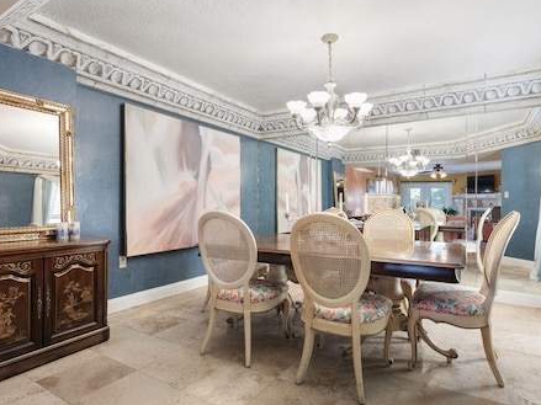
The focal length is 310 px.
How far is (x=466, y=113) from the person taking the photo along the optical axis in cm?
349

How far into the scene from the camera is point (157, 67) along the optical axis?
10.8ft

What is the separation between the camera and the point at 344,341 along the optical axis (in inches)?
98.0

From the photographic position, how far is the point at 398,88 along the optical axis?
3.73m

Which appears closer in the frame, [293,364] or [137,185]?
[293,364]

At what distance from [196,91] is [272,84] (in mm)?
912

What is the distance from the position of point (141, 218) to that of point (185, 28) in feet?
6.25

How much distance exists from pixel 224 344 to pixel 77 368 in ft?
3.25

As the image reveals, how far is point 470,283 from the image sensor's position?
3701 mm

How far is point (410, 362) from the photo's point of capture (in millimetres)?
2036

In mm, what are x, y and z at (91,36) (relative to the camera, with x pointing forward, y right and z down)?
(2720, -1505, -1403)

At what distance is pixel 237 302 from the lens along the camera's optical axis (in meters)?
2.17

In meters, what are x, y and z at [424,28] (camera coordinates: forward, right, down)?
(2.49, 1.22, -1.37)

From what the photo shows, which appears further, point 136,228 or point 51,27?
point 136,228

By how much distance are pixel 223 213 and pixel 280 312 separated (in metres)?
1.43

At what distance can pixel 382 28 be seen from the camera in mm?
2497

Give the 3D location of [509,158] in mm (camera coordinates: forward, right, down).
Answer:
(3642, 2814, -518)

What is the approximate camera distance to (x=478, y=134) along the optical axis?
3765mm

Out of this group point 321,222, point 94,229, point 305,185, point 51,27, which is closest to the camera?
point 321,222

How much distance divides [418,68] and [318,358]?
9.58 ft

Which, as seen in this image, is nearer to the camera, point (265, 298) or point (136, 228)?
point (265, 298)

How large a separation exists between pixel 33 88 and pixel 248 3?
5.88ft

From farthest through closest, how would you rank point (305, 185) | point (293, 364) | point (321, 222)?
point (305, 185)
point (293, 364)
point (321, 222)
